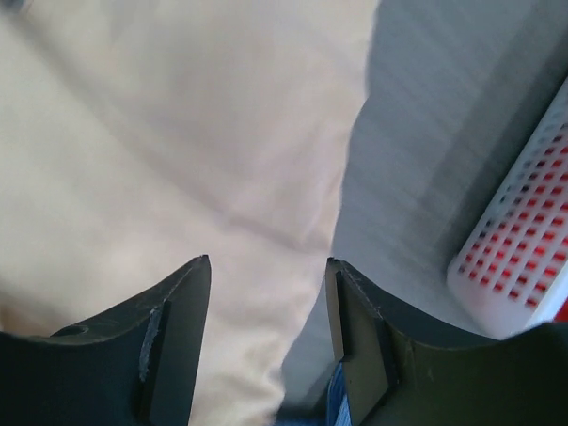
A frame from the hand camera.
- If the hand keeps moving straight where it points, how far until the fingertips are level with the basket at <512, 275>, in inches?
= 1.9
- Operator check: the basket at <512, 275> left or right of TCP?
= right
